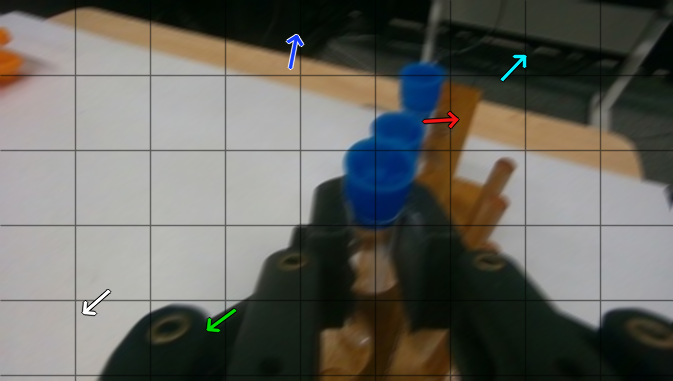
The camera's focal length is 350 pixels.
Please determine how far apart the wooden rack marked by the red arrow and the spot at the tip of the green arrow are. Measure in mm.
158mm
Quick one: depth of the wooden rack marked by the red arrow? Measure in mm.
178mm
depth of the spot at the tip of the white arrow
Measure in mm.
193mm
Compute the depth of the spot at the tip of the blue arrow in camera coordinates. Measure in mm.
1570mm
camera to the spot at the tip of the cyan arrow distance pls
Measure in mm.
1776mm
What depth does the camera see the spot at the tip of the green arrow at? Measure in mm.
58mm
